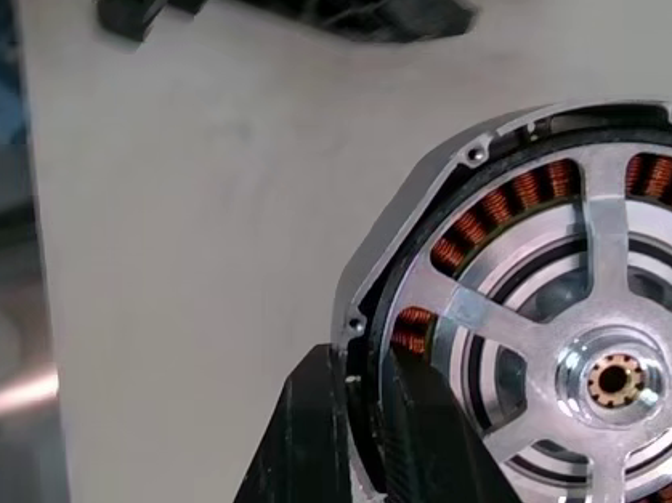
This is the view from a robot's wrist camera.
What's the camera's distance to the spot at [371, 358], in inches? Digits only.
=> 3.6
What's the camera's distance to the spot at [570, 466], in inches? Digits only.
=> 3.9
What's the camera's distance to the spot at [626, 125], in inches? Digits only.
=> 3.8
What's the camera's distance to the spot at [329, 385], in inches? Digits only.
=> 3.2
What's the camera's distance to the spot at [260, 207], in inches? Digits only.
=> 8.7
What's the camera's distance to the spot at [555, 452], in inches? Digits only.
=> 3.9
